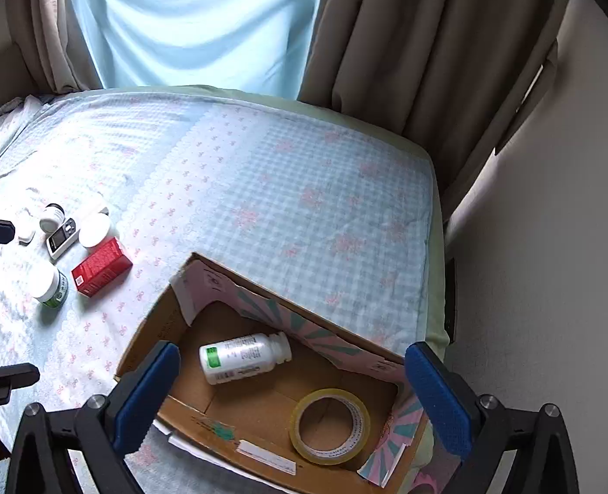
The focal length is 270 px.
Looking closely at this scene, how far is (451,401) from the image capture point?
2.64 inches

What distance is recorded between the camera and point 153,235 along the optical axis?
1.313ft

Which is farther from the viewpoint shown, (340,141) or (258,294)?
(340,141)

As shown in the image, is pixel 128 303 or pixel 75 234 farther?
pixel 75 234

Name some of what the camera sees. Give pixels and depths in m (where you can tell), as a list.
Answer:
- red carton (102, 268): 0.323 m
- open cardboard box (247, 407): 0.288 m
- blue-checked sheet (273, 181): 0.489 m
- wall (551, 276)
- small white bottle (52, 216)
- white round jar (95, 229): 0.350 m

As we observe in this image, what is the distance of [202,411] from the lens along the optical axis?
275mm

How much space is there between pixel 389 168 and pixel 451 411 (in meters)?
0.558

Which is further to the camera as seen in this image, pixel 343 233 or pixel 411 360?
pixel 343 233

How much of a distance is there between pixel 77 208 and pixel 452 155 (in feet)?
3.072

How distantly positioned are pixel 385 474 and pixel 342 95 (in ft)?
2.635

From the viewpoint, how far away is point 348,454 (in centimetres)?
23.2

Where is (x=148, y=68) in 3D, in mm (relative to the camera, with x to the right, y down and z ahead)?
(-656, -806, 826)

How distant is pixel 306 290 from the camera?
0.385m

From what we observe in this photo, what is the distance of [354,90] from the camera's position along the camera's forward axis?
630 mm

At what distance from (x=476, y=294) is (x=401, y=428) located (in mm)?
430

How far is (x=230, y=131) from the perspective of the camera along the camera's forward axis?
558 millimetres

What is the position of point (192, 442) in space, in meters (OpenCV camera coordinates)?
(-0.103, 0.181, 0.183)

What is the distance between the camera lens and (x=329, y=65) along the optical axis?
0.593m
